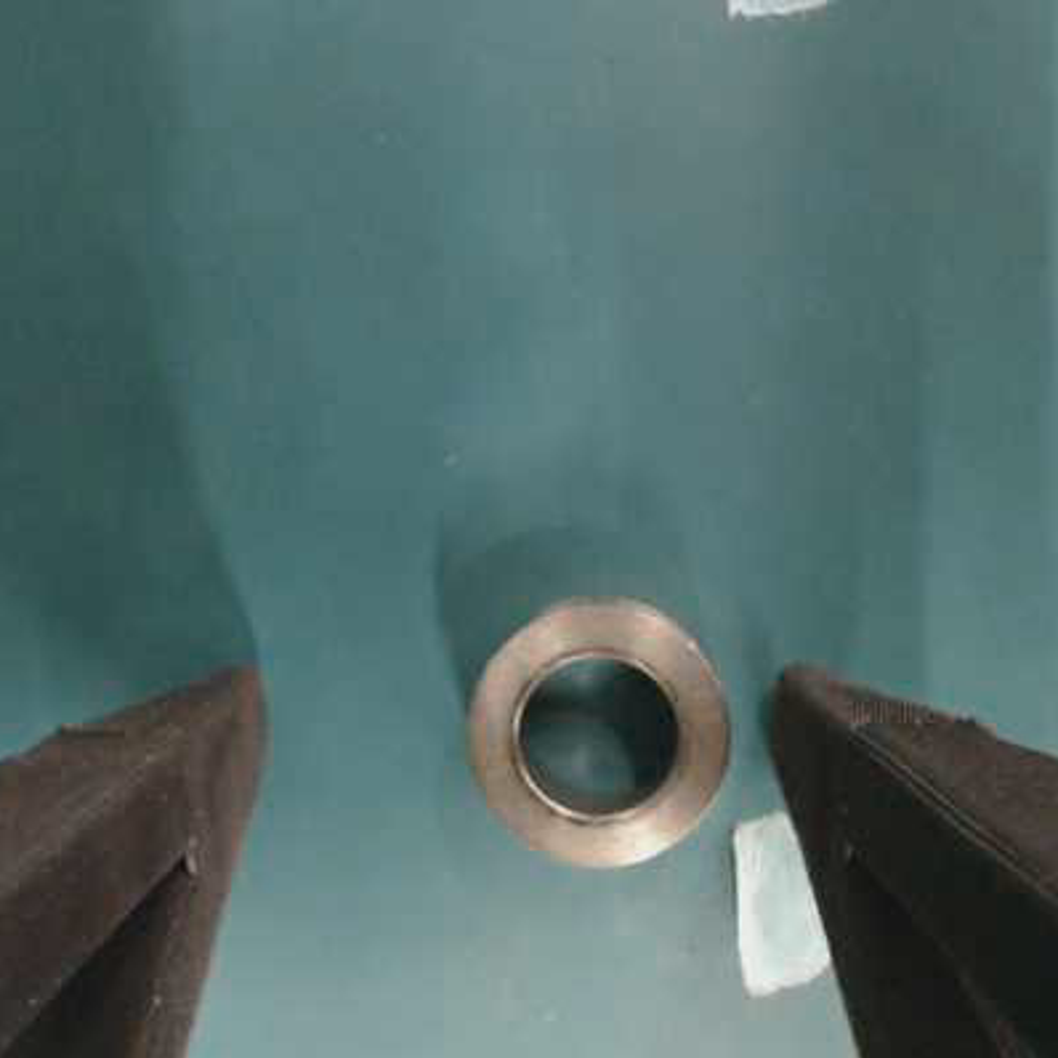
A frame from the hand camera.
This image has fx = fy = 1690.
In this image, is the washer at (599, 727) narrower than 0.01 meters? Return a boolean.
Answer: False
